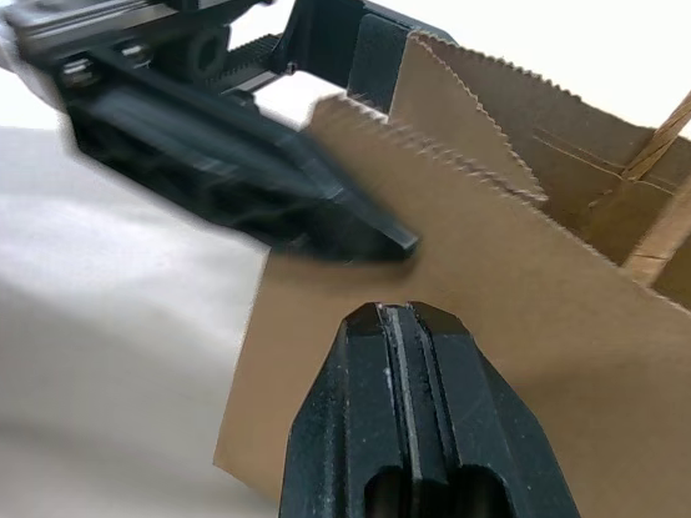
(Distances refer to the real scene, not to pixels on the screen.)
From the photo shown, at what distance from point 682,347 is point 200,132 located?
9.8cm

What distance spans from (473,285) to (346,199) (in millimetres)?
30

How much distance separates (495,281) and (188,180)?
65 mm

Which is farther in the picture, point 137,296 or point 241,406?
point 137,296

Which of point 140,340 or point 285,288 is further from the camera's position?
point 140,340

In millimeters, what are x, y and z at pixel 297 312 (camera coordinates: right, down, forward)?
(-11, 13, 115)

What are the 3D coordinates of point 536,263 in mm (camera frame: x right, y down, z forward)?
(34, 1, 88)

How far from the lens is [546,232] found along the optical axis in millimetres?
85

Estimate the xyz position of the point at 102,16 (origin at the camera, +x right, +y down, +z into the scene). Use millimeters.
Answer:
(-54, -54, 108)

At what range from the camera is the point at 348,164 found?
0.327 feet

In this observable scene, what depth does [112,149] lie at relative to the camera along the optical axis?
0.107 m

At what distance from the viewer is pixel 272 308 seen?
0.117 metres

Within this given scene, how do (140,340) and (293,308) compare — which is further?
(140,340)

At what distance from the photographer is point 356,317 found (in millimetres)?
81

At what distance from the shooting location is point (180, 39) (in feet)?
0.416

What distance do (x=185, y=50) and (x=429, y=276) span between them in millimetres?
89

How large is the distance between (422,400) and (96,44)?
0.330 feet

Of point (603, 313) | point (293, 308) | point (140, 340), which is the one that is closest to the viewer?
point (603, 313)

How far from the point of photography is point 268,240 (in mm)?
109

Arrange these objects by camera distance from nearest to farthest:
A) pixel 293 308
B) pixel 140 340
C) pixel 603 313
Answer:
1. pixel 603 313
2. pixel 293 308
3. pixel 140 340

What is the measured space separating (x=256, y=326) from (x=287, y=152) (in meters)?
0.044

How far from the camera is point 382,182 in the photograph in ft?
0.321

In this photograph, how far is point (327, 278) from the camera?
109 millimetres
